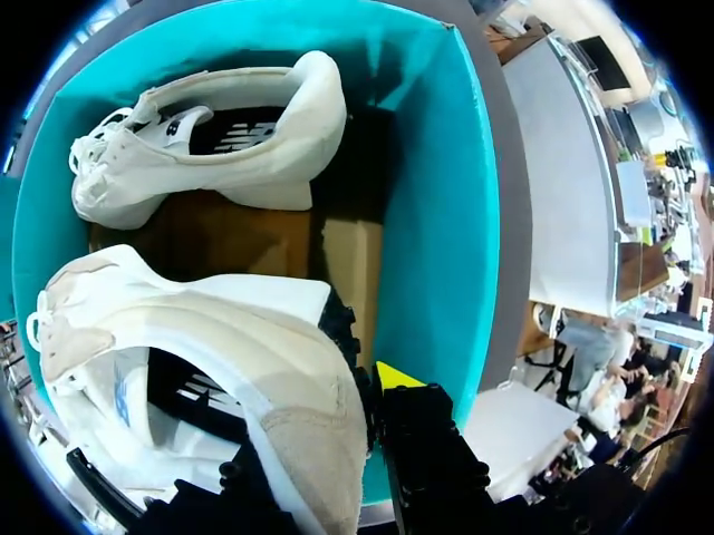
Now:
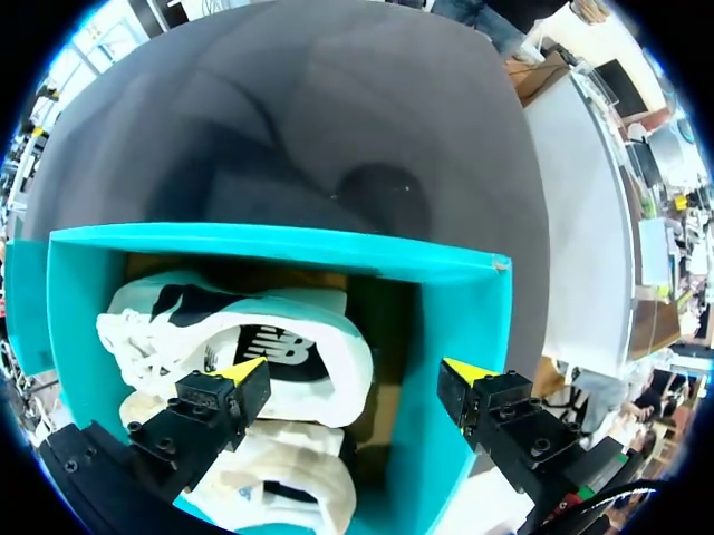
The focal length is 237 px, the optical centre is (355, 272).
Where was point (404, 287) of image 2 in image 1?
[381, 120]
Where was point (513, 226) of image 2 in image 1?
hidden
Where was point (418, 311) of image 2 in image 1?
[394, 134]
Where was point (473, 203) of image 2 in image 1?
hidden
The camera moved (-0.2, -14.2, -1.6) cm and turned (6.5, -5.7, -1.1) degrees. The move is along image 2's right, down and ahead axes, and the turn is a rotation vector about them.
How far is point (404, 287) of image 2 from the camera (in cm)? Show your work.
In image 1: (381, 120)
Lens distortion: too large to triangulate
Estimated depth ≈ 23.3 cm
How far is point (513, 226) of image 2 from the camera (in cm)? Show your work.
In image 1: hidden, so can't triangulate
Estimated depth ≈ 26.2 cm
